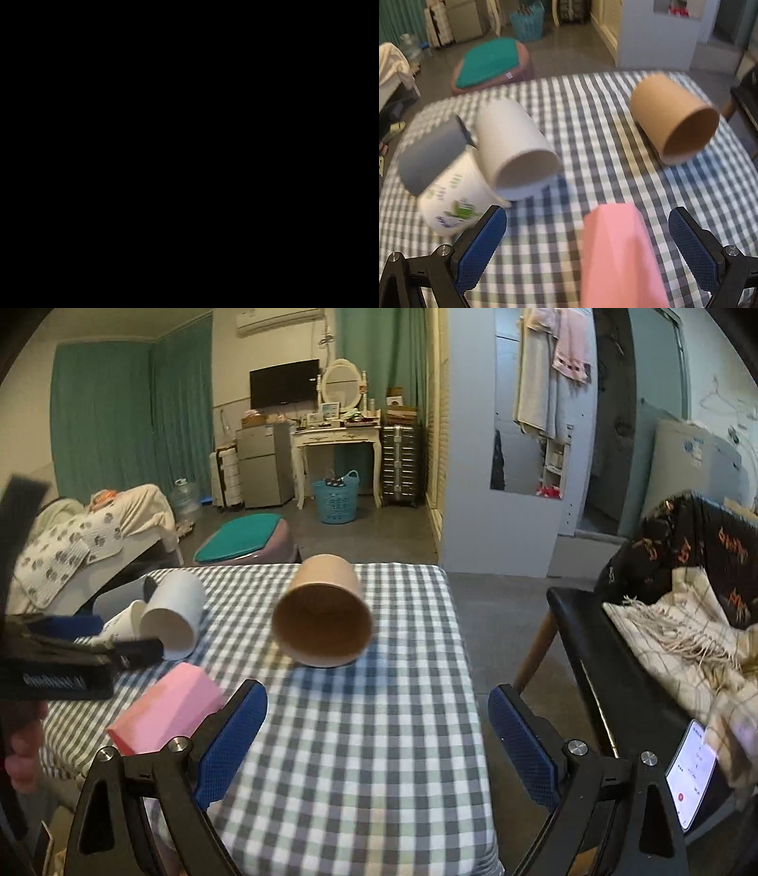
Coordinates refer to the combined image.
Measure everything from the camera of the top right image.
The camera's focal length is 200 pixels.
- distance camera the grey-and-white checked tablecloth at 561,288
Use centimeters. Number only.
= 15.4
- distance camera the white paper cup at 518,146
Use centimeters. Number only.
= 17.1
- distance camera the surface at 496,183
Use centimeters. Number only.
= 17.3
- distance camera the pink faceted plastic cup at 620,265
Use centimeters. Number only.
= 11.7
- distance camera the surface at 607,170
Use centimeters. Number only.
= 22.9
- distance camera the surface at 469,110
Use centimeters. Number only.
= 31.6
